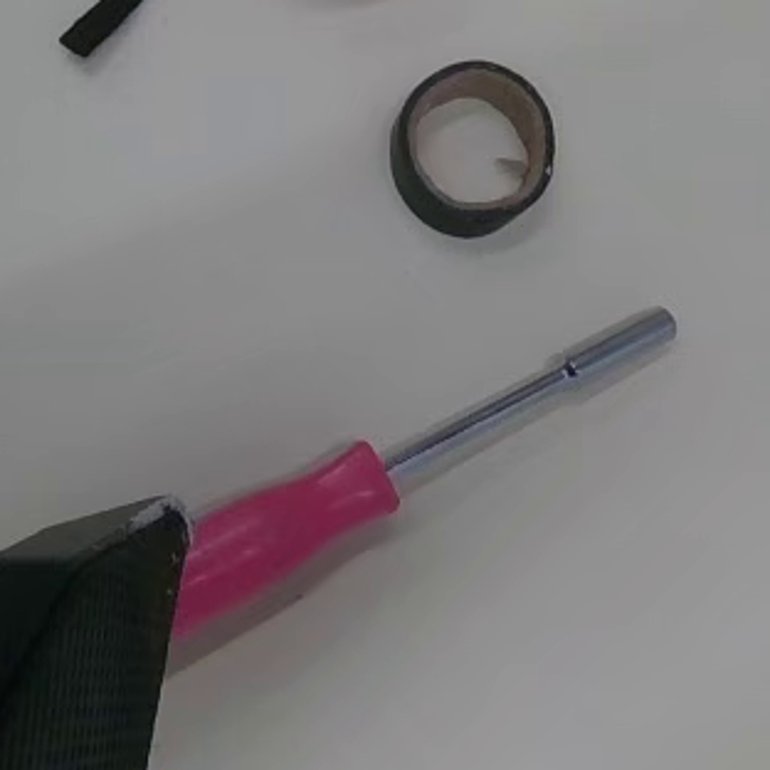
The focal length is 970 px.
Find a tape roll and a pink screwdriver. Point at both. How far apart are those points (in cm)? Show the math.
Tape roll: pixel (502, 87), depth ≈ 24.3 cm
Pink screwdriver: pixel (260, 536), depth ≈ 20.6 cm
Offset across the image ≈ 12.2 cm
Depth offset = 24.3 - 20.6 = 3.7 cm
Straight-line distance = √(offset across the image² + depth offset²) = √(12.2² + 3.7²) = 12.7 cm
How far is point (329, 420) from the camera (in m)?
0.227
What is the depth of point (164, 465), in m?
0.216
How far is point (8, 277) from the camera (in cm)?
21.2
